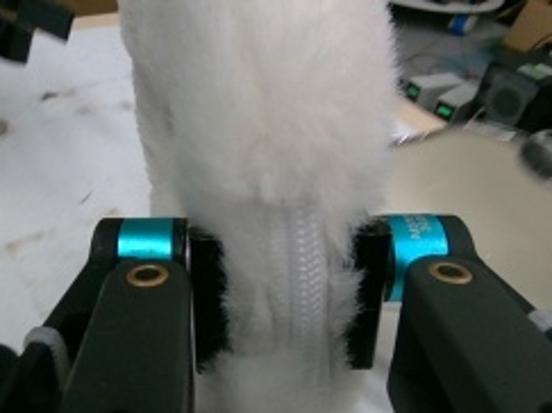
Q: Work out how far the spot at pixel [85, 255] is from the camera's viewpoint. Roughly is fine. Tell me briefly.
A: About 299 mm from the camera.
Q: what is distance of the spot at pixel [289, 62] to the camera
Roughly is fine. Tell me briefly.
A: Approximately 88 mm.
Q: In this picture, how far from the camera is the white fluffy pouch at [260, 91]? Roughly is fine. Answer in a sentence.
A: The white fluffy pouch at [260, 91] sits about 88 mm away.
